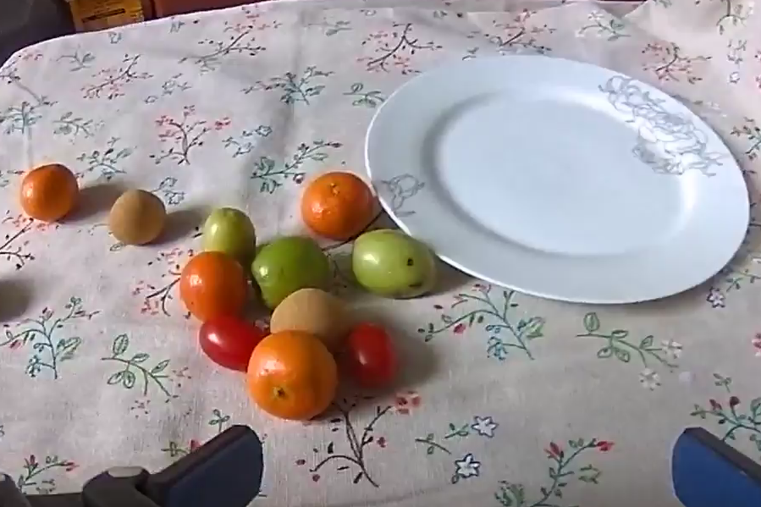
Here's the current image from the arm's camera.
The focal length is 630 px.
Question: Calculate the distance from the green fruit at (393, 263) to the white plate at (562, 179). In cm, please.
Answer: 11.6 cm.

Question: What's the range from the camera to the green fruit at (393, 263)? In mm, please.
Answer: 268 mm.

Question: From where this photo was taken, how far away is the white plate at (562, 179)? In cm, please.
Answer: 33.4 cm.

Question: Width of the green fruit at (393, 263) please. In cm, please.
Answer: 3.6 cm.

